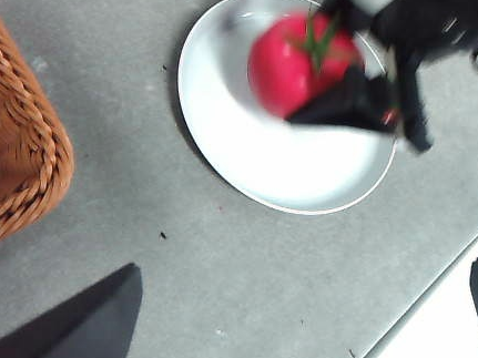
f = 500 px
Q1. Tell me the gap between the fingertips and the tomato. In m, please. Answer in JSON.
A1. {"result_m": 0.229}

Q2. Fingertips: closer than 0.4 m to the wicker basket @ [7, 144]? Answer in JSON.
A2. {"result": true}

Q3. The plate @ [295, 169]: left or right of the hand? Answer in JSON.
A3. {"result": "left"}

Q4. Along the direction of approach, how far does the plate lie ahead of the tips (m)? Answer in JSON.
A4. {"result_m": 0.256}

